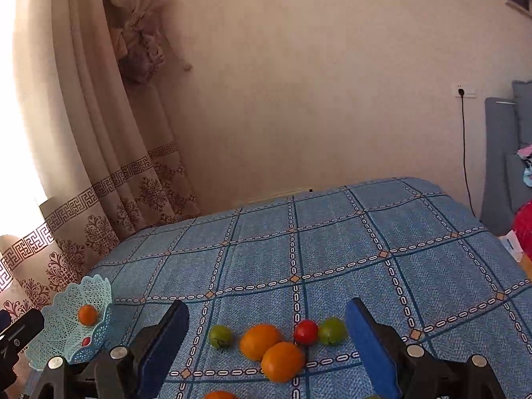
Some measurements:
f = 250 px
[request] Looking at this photo, what's the depth of the green tomato seen at <332, 331> in m? Roughly is fine.
[reply] Along the camera's viewing axis, the green tomato seen at <332, 331> is 0.22 meters out.
[request] The blue checked bedspread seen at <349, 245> — depth in m? Roughly is fine.
[reply] The distance from the camera to the blue checked bedspread is 0.35 meters.
